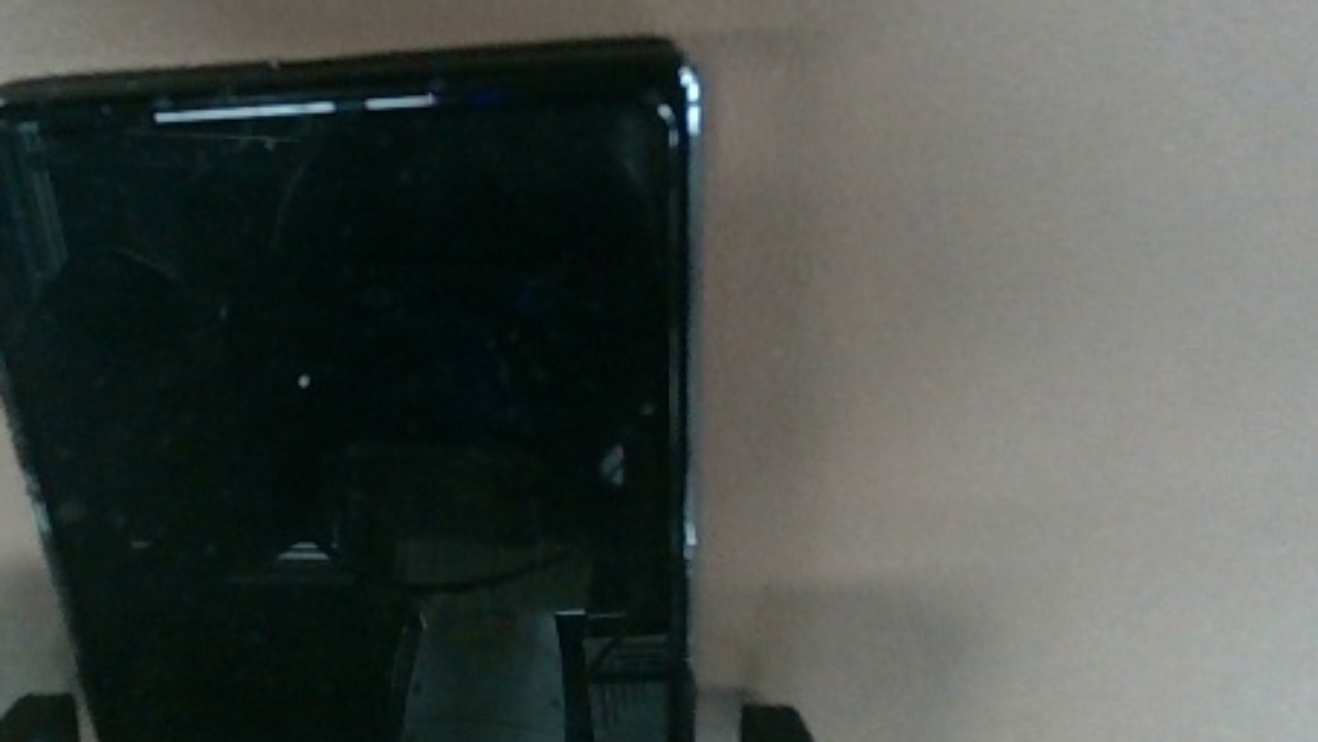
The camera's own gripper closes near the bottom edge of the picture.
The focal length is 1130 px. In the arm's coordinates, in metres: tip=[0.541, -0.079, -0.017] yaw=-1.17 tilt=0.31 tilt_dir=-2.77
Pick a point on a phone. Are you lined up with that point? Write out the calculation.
Phone: at (357, 523)
Where the gripper would land: (420, 728)
Gap right in the image ≈ -0.003 m
Gap up in the image ≈ 0.054 m
Image right, in the arm's axes = (cos(yaw), sin(yaw)) = (cos(-1.17), sin(-1.17)) = (0.390, -0.921)
Image up, in the arm's axes = (-sin(yaw), cos(yaw)) = (0.921, 0.390)
Move = gap right × image right + gap up × image up = -0.003 × (0.390, -0.921) + 0.054 × (0.921, 0.390) = (0.049, 0.024) m
Goal = tip + move = (0.541, -0.079) + (0.049, 0.024) = (0.590, -0.055) m
Length of the move = √(0.049² + 0.024²) = 0.055 m
Lined up (within 0.02 m)? 0.055 ≥ 0.02, so no
